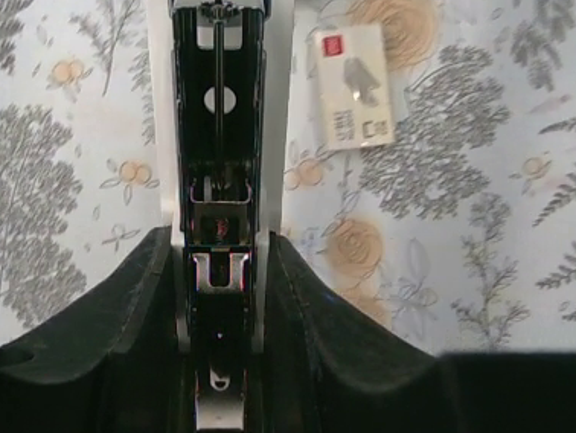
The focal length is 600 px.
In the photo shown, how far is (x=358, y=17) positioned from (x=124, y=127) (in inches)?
4.96

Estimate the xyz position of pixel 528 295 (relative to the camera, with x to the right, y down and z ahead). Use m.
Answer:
(0.112, 0.036, 0.296)

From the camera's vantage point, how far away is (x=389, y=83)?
0.928 feet

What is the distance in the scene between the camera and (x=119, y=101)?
29.1cm

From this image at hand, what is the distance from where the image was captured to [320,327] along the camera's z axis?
88 mm

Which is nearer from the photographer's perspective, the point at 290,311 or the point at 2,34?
the point at 290,311

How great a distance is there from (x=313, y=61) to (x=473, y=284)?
0.428ft

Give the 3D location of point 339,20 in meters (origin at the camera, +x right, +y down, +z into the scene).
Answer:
(0.024, -0.092, 0.279)

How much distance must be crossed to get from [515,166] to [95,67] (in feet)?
0.682

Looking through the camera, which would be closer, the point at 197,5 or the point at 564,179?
the point at 197,5

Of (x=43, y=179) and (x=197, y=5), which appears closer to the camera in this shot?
(x=197, y=5)

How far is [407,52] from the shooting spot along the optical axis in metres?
0.280

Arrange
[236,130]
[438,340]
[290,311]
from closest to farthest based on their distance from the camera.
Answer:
[290,311]
[236,130]
[438,340]

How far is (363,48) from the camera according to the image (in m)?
0.264

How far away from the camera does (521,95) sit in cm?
28.1

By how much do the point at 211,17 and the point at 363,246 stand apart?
0.203 m

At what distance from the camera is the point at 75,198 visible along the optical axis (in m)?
0.301

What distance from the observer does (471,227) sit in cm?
29.2

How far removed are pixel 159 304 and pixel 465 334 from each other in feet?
0.776

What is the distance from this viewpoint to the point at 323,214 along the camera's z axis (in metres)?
0.295

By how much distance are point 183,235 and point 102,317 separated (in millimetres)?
39

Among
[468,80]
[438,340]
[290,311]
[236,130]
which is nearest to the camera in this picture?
[290,311]

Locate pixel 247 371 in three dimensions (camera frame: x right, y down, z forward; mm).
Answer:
(-9, 34, 135)
